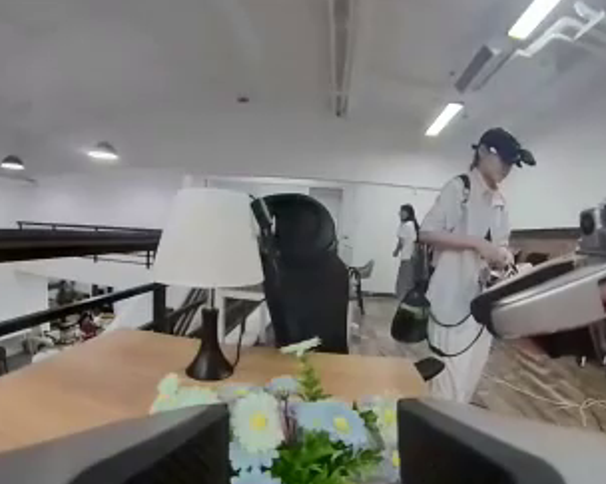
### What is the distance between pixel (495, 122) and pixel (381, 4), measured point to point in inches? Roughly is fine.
roughly 111 inches

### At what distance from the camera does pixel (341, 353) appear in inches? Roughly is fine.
roughly 31 inches

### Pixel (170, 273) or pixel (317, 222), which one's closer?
pixel (170, 273)

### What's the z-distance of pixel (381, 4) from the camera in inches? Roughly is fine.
roughly 98 inches

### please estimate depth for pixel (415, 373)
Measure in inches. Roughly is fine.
roughly 24 inches

